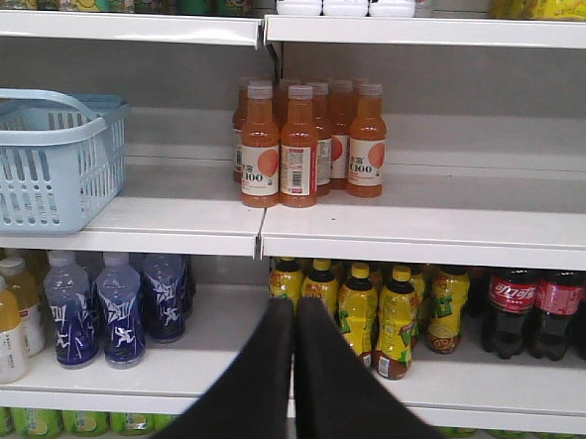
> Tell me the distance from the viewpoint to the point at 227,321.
approx. 102.8cm
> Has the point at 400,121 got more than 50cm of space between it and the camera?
yes
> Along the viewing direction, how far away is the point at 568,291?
approx. 87.2cm
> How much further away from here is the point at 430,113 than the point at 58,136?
approx. 36.3cm
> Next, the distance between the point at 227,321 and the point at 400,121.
approx. 54.4cm
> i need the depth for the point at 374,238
approx. 71.8cm
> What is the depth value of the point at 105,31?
approx. 61.0cm
